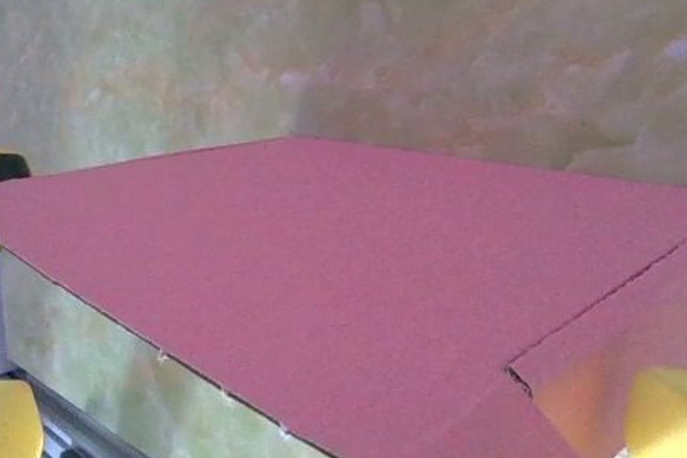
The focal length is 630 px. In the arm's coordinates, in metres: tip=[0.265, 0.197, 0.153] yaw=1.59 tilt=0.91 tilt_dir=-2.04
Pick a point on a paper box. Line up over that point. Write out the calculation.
Paper box: pixel (445, 319)
Where the gripper would land: (679, 257)
Gap right in the image ~ 0.007 m (measured parallel to the ground, though from here the point appears left of the landing spot)
Gap up in the image ~ 0.010 m (measured parallel to the ground, though from here the point appears below the landing spot)
Image right, in the arm's axes = (cos(yaw), sin(yaw)) = (cos(1.59), sin(1.59)) = (-0.019, 1.000)
Image up, in the arm's axes = (-sin(yaw), cos(yaw)) = (-1.000, -0.019)
Move = gap right * image right + gap up * image up = 0.007 * (-0.019, 1.000) + 0.010 * (-1.000, -0.019) = (-0.010, 0.007) m
Goal = tip + move = (0.265, 0.197) + (-0.010, 0.007) = (0.255, 0.204) m
Distance to move = sqrt((-0.010)**2 + 0.007**2) = 0.012 m
Lined up before moving (within 0.02 m)? 0.012 < 0.02, so yes
